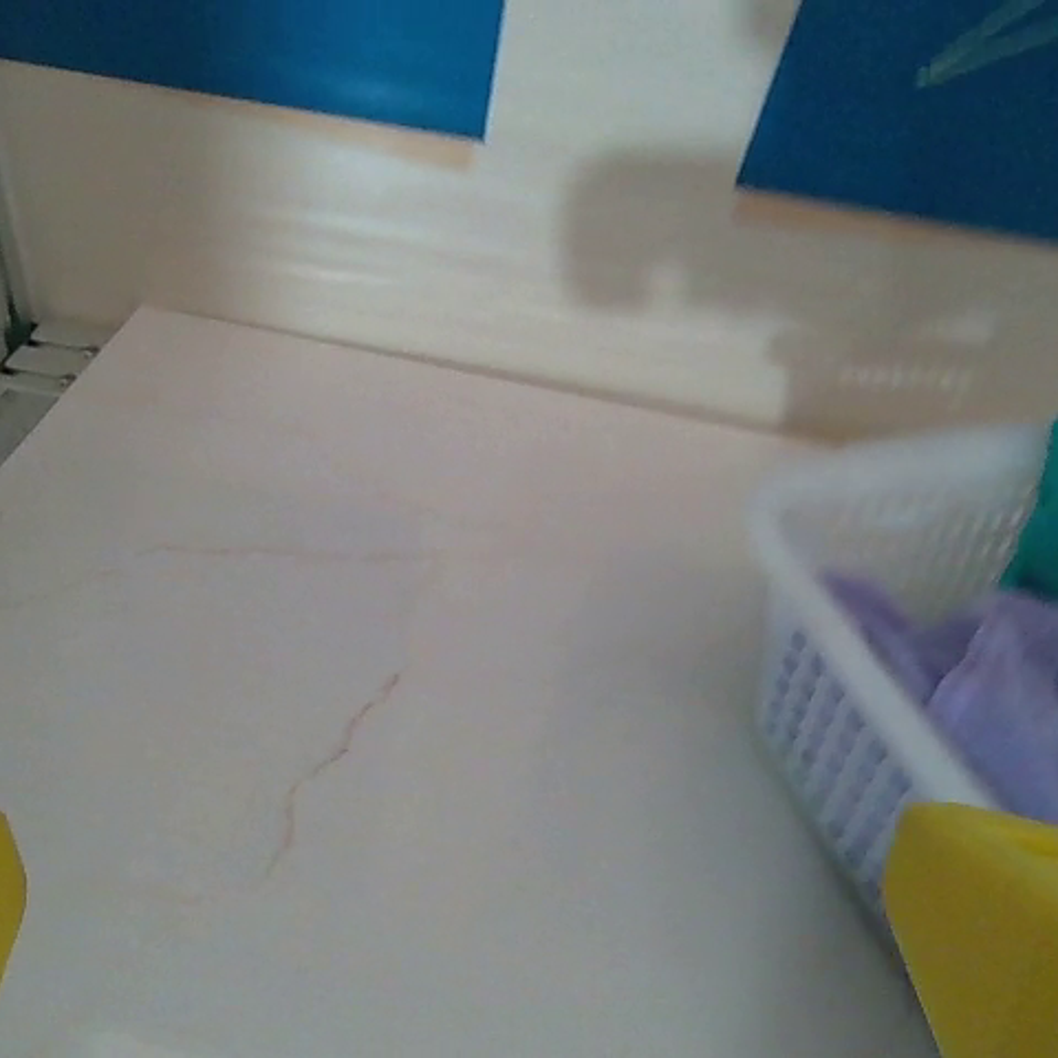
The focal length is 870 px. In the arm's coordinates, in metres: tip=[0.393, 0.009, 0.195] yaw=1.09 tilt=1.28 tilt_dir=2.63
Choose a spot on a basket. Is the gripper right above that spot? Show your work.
Basket: at (918, 516)
Where the gripper would land: below the image
Gap right in the image ≈ 0.187 m
Gap up in the image ≈ 0.193 m
Image right, in the arm's axes = (cos(yaw), sin(yaw)) = (cos(1.09), sin(1.09)) = (0.462, 0.887)
Image up, in the arm's axes = (-sin(yaw), cos(yaw)) = (-0.887, 0.462)
Move = gap right × image right + gap up × image up = 0.187 × (0.462, 0.887) + 0.193 × (-0.887, 0.462) = (-0.085, 0.255) m
Goal = tip + move = (0.393, 0.009) + (-0.085, 0.255) = (0.308, 0.264) m
Distance to move = √((-0.085)² + 0.255²) = 0.269 m
Lined up (within 0.02 m)? 0.269 ≥ 0.02, so no
